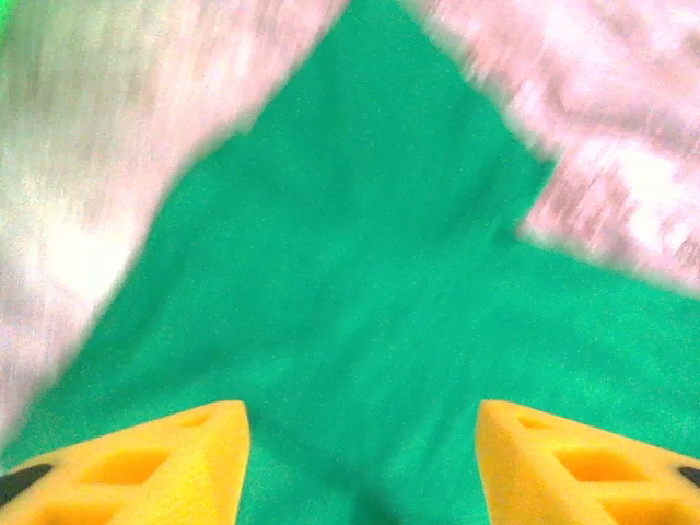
camera to the spot at (537, 505) longer than camera to the spot at (451, 248)?
Answer:
no
How far into the scene is the spot at (136, 141), counting from the camera (inches)? A rough figure will do.
Answer:
8 in
Which sits closer to the camera, the spot at (342, 88) or the spot at (23, 240), in this frame?
Answer:
the spot at (23, 240)
